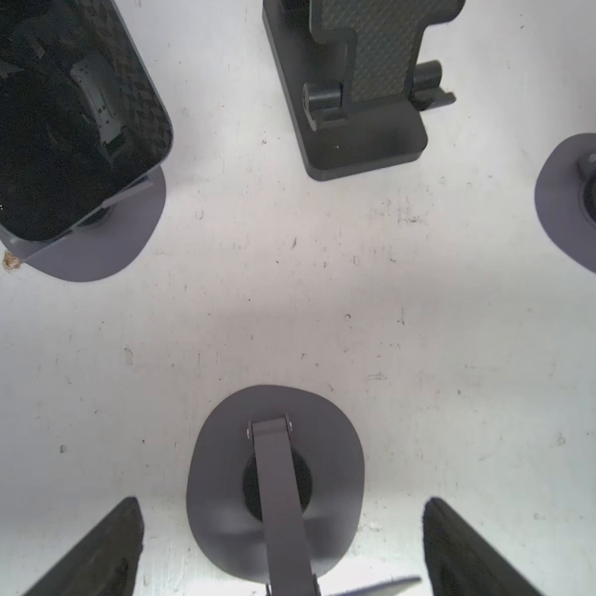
Work out how far left or right the black holder located at column 359, row 88 is from the claw.
[1] left by 1.7 in [2] right by 1.7 in
Answer: 2
In the wrist-mounted camera's picture, how far above or below the tool's aim does the black holder located at column 359, row 88 appear?
[1] up by 4.4 in [2] down by 4.4 in
Answer: 1
Robot self-check: advance 2 in in gripper direction; still short of the black holder located at column 359, row 88?
[1] No [2] Yes
Answer: 2
